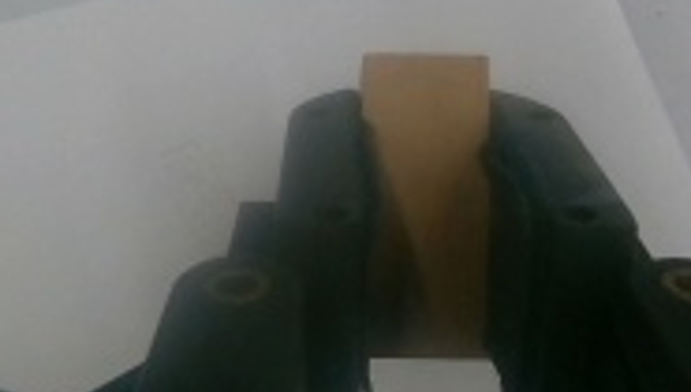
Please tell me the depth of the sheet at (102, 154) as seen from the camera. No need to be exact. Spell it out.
fifteen centimetres
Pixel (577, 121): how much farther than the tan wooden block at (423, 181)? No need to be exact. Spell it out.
six centimetres
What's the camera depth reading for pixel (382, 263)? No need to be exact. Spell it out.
ten centimetres
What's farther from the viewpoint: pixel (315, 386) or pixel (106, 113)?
pixel (106, 113)
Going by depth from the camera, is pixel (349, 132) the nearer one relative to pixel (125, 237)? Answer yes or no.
yes
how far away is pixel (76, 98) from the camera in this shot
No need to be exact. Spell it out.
fifteen centimetres
